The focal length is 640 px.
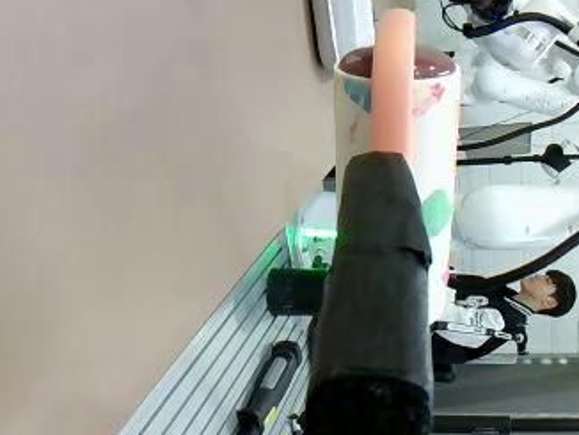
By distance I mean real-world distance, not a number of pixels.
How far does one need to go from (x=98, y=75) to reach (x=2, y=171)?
10.6 centimetres

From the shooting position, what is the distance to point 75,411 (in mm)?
340

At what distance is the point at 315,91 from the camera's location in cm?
81.1

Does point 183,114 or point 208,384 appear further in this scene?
point 208,384

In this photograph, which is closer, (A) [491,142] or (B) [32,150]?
(B) [32,150]

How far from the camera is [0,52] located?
0.296m

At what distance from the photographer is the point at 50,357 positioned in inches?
12.76

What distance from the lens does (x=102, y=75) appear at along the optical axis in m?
0.380

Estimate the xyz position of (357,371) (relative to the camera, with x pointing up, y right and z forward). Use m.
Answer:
(-0.021, 0.009, 0.087)

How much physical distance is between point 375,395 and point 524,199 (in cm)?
99.7

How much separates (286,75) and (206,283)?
0.976 ft

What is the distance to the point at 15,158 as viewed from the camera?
307mm

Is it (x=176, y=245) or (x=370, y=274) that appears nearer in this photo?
(x=370, y=274)

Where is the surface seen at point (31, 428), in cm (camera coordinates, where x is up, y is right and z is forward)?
(-10.6, -13.5, 30.2)

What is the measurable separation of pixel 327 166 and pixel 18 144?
0.582 meters

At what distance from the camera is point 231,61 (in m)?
0.568

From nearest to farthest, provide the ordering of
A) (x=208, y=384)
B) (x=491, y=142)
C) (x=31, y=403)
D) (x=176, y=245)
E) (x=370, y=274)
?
(x=370, y=274), (x=31, y=403), (x=176, y=245), (x=208, y=384), (x=491, y=142)

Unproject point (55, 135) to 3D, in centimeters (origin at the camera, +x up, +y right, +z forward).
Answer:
(4.6, -12.8, 33.9)

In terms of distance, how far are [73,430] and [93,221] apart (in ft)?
0.399

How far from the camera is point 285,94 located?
0.706 metres

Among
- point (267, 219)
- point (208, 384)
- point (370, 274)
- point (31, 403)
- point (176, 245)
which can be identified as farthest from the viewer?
point (208, 384)

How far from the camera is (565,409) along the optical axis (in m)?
3.940

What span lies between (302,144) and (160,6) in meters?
0.329
